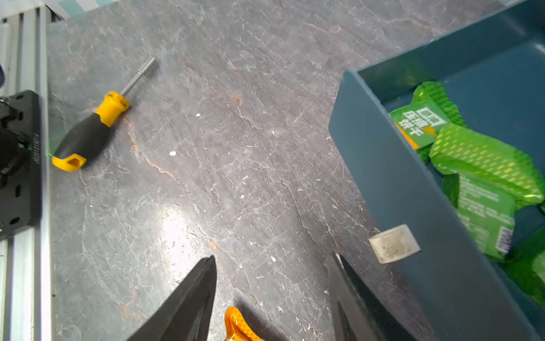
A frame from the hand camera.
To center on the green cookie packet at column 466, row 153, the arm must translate right.
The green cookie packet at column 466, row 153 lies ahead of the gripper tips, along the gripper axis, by six centimetres.
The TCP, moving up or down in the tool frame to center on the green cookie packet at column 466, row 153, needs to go four centimetres up.
